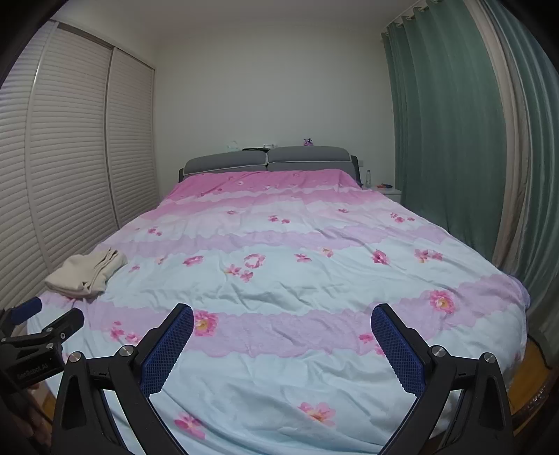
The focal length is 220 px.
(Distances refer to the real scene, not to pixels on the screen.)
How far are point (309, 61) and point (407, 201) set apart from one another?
1.972m

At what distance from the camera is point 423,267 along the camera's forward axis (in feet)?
1.720

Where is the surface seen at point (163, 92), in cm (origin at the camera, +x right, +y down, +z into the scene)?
(-146.7, -183.3, 189.5)

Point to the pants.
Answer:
(86,275)

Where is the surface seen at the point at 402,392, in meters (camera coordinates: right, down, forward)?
(0.191, 0.239, 0.237)

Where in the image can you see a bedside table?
(387,190)

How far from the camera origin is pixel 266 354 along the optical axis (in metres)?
0.359

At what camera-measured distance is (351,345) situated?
35.3 centimetres

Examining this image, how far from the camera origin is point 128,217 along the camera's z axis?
5.652ft

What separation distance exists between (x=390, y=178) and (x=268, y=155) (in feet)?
5.069

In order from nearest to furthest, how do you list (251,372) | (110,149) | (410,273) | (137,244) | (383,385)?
(383,385)
(251,372)
(410,273)
(137,244)
(110,149)

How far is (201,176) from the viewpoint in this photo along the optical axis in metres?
1.748

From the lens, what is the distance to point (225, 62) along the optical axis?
183.4cm

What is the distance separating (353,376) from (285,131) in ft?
7.879

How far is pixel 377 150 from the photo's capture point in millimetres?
2258

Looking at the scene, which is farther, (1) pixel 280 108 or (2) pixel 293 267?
(1) pixel 280 108

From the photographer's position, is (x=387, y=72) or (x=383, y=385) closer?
(x=383, y=385)

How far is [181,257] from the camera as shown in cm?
67.7

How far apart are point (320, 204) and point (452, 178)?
51.50 inches
